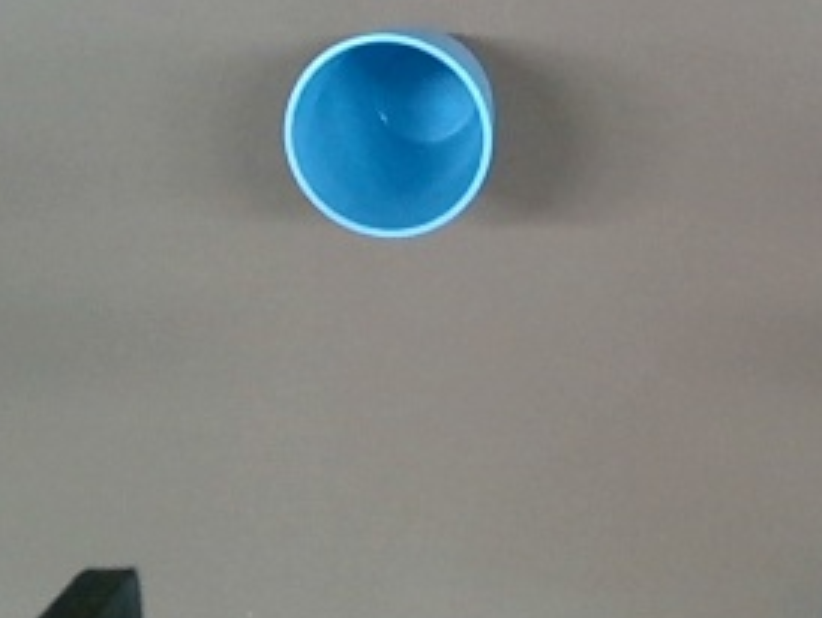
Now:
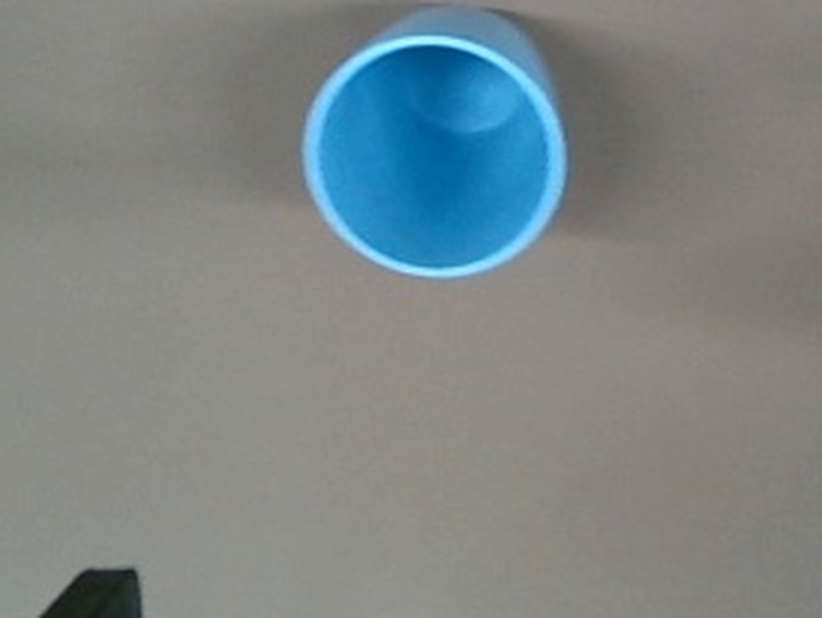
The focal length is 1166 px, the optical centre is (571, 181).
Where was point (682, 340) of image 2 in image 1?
[639, 309]
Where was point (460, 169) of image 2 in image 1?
[422, 161]
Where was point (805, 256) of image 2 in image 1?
[735, 222]
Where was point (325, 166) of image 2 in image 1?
[298, 147]
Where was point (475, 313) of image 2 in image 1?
[456, 301]
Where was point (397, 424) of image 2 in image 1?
[399, 410]
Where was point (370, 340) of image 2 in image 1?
[368, 334]
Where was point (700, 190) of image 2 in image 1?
[636, 172]
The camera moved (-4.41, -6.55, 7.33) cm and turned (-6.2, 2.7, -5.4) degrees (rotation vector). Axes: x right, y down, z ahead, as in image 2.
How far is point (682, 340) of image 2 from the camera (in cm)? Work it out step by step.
In image 1: (639, 309)
Lens distortion: small
With the camera's turn undone = (639, 309) rotated by (6.2, -2.7, 5.4) degrees = (577, 186)
Parallax in y = 186 - 340 = -154 px
Pixels from centre = 186 - 181 = 5 px
Depth = (focal length * move down - pixels from centre * move ahead) / parallax = (1166 * (-6.55) - 5 * 7.33) / (-154) = (-7637.3 - 36.65) / (-154) = -7673.95 / (-154) = 49.8 cm
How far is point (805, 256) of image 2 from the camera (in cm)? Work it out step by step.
In image 1: (735, 222)
Lens distortion: small
With the camera's turn undone = (735, 222) rotated by (6.2, -2.7, 5.4) degrees = (681, 109)
Parallax in y = 109 - 256 = -147 px
Pixels from centre = 109 - 181 = -72 px
Depth = (focal length * move down - pixels from centre * move ahead) / parallax = (1166 * (-6.55) - (-72) * 7.33) / (-147) = (-7637.3 - (-527.76)) / (-147) = -7109.54 / (-147) = 48.4 cm
